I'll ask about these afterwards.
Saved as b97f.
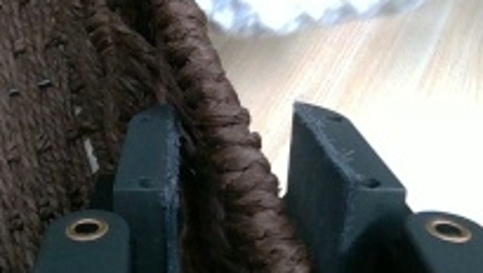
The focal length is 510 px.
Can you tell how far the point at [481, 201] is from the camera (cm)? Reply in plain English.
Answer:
That's 23.7 centimeters.
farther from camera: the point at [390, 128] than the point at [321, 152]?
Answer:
Yes
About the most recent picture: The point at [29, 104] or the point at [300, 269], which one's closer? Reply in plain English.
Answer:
The point at [300, 269] is in front.
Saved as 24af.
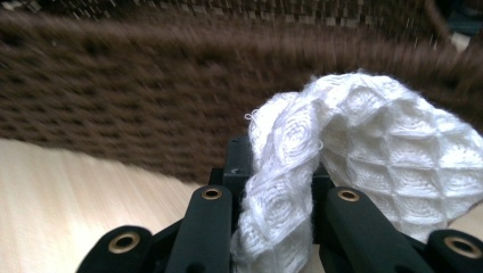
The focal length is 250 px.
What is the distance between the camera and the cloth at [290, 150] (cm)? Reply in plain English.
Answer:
6.6 centimeters from the camera.
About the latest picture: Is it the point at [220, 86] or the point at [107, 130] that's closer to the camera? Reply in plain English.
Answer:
The point at [220, 86].
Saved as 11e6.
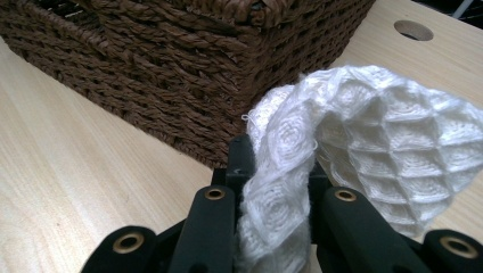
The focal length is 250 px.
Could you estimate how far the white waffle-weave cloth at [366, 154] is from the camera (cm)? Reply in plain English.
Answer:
The depth is 8.7 centimeters.
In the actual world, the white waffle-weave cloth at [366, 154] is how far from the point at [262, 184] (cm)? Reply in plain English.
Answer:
Looks like 4.3 centimeters.
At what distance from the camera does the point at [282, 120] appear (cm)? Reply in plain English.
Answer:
It's 7.4 centimeters away.
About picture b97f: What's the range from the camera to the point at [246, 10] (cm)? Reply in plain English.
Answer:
That's 15.1 centimeters.
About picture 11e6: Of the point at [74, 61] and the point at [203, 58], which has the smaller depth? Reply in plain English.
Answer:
The nearer one is the point at [203, 58].
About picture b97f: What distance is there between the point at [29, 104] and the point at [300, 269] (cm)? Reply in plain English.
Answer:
They're about 15.0 centimeters apart.
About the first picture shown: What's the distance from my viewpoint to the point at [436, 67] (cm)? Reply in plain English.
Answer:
It's about 26.5 centimeters away.
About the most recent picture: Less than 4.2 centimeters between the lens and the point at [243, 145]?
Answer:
No
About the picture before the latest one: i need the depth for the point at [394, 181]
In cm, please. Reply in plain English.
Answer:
It's about 8.4 centimeters away.
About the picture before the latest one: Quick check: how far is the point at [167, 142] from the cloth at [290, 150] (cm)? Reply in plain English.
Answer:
Around 11.2 centimeters.
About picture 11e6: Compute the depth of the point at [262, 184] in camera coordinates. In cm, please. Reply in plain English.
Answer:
Around 6.9 centimeters.
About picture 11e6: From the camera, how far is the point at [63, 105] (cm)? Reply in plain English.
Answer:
Close to 20.6 centimeters.
